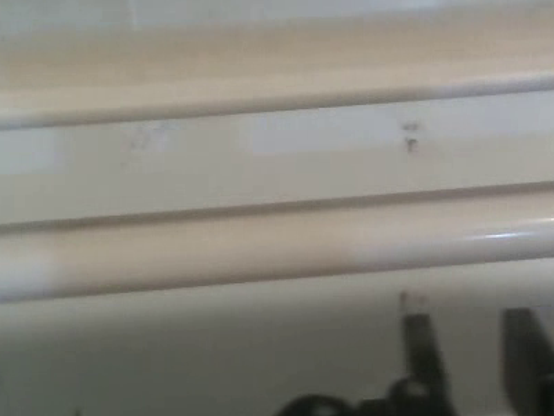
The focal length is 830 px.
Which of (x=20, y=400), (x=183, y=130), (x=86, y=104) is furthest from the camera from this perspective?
(x=183, y=130)

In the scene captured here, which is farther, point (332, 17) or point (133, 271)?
point (332, 17)

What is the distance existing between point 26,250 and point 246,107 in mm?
59

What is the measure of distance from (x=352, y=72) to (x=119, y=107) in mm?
51

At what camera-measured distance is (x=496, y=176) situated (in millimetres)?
347

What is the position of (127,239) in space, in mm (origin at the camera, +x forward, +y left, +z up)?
(192, 34, -7)

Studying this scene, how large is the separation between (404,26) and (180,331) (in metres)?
0.172

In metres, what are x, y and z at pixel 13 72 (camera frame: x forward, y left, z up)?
(0.187, 0.057, 0.030)

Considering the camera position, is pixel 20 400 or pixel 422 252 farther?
pixel 20 400

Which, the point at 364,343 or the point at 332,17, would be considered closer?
the point at 364,343

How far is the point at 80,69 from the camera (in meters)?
0.187

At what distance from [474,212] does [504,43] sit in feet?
0.126

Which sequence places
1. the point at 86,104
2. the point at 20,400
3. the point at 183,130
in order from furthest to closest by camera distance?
the point at 183,130 → the point at 20,400 → the point at 86,104

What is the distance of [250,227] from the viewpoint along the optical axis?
0.622ft

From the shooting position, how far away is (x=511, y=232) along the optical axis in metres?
0.187

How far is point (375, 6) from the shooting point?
38.2cm

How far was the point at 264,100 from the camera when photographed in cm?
18.3

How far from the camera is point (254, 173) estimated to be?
1.153 ft

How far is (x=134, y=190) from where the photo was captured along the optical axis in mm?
350

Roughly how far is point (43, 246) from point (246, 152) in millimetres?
170

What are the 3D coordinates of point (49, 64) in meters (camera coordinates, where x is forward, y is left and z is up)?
(0.188, 0.050, 0.032)

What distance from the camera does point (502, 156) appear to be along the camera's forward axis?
1.149 feet

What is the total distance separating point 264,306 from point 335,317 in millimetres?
28
